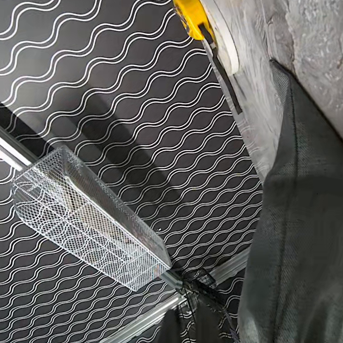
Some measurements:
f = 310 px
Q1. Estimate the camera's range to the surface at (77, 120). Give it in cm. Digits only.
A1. 63

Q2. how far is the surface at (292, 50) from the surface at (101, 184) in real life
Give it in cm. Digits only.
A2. 51

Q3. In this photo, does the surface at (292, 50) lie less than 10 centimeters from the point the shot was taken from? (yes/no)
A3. No

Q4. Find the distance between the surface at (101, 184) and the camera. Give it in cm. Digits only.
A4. 65

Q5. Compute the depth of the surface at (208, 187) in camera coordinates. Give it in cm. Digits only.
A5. 85

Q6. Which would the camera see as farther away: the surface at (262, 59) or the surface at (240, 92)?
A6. surface at (240, 92)

